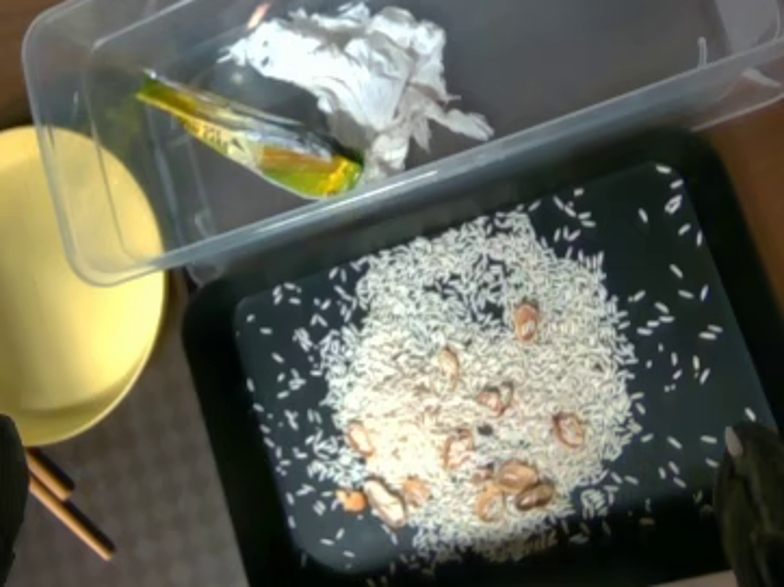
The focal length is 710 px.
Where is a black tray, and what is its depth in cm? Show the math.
Position in the image: (620, 180)
Opposite edges: (222, 473), (780, 322)
Size in the image = √((780 − 222)² + (473 − 322)²) = 578 px
Physical size ≈ 28.5 cm
Depth = focal length × physical size ÷ size in the image = 710 × 28.5 ÷ 578 = 35.0 cm
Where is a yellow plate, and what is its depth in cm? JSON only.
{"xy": [29, 338], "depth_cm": 42.7}
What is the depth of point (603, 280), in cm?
34.5
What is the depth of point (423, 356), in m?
0.365
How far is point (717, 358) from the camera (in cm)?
32.9
